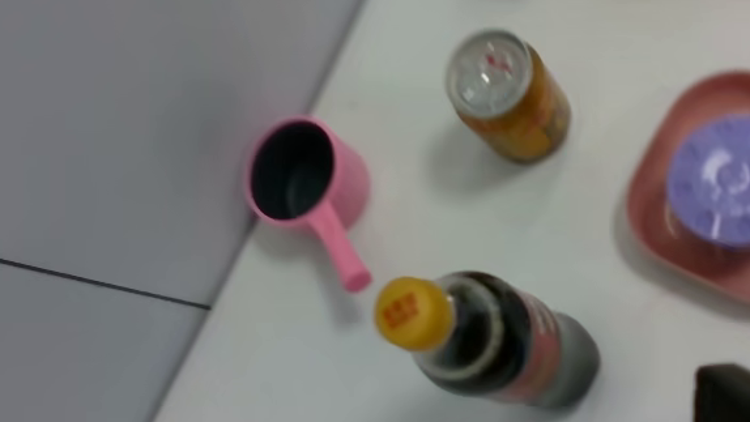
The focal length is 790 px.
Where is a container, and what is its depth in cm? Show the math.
Location: (502, 90)
Endpoints: (467, 123), (546, 70)
Size in the image = √((546 − 467)² + (123 − 70)²) = 95 px
Physical size ≈ 5.8 cm
Distance = focal length × physical size / size in the image = 790 × 5.8 / 95 = 48.2 cm
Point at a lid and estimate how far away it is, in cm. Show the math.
Location: (737, 175)
Endpoints: (737, 115), (737, 247)
Size in the image = 247 − 115 = 132 px
Physical size ≈ 7.5 cm
Distance = focal length × physical size / size in the image = 790 × 7.5 / 132 = 44.9 cm
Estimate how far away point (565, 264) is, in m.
0.54
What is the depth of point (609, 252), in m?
0.53
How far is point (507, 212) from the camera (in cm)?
57.2
